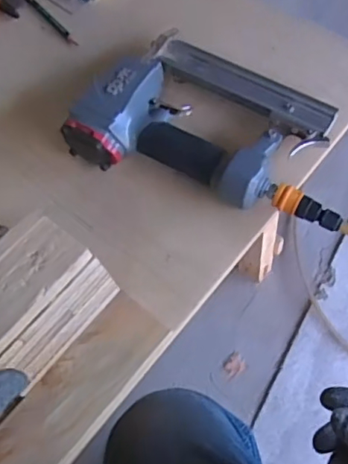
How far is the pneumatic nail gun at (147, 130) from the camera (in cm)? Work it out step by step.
Endpoints: (79, 97), (270, 186)
True size ≈ 20.5 cm
Apparent size = √((270 - 79)² + (186 - 97)²) = 211 px
Focal length ≈ 550 px
Depth = focal length × true size / apparent size = 550 × 20.5 / 211 = 53.4 cm
